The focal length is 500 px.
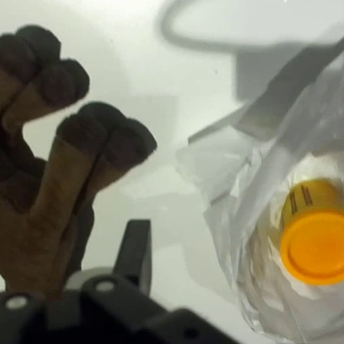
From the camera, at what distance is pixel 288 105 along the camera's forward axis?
0.311 meters

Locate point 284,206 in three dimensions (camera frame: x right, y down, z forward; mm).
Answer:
(75, 23, 325)

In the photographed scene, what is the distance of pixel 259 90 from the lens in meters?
0.310

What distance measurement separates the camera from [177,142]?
1.091 ft

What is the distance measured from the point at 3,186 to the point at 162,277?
5.64 inches

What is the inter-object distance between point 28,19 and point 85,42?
37 millimetres

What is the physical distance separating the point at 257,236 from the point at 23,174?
15.6 cm

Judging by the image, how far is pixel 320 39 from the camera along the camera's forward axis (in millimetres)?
290

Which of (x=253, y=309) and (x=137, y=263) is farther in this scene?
(x=253, y=309)

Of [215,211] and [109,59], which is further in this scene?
[215,211]

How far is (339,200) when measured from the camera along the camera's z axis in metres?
0.315

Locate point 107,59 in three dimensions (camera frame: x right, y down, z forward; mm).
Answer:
(-40, -70, 313)

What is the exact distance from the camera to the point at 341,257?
11.71 inches

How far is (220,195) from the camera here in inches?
13.54

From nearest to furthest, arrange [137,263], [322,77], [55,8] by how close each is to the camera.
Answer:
[137,263] < [322,77] < [55,8]

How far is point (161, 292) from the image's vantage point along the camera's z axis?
1.297ft

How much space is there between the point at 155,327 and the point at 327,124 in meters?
0.204

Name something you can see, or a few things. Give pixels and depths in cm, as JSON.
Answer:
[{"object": "yellow tub", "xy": [324, 244], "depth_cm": 29.5}]
